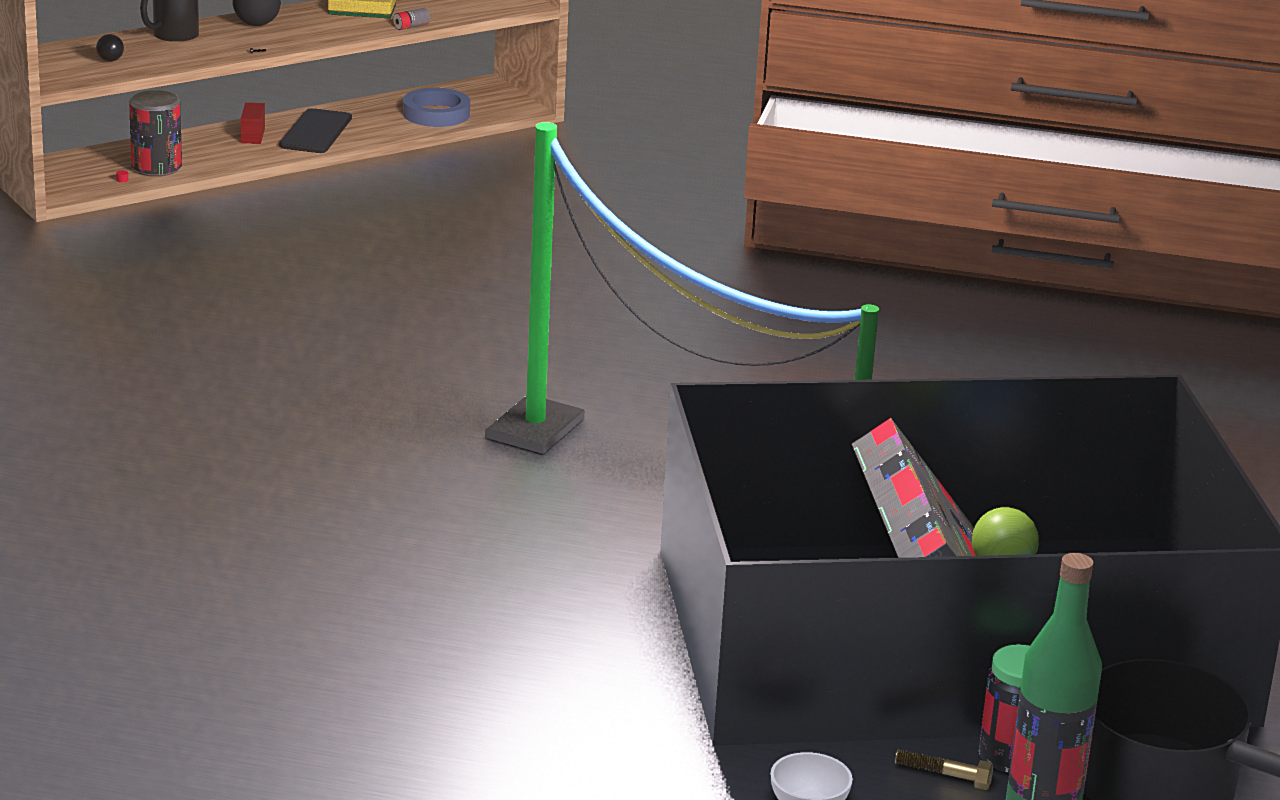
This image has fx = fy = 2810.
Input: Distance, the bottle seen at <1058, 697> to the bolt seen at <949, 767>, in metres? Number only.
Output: 0.19
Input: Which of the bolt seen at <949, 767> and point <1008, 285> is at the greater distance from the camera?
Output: point <1008, 285>
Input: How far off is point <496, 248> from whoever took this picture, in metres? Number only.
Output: 4.01
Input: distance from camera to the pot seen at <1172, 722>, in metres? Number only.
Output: 2.97
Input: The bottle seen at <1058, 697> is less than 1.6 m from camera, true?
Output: no
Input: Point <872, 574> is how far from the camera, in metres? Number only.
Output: 2.86
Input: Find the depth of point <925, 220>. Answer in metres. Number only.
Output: 3.84
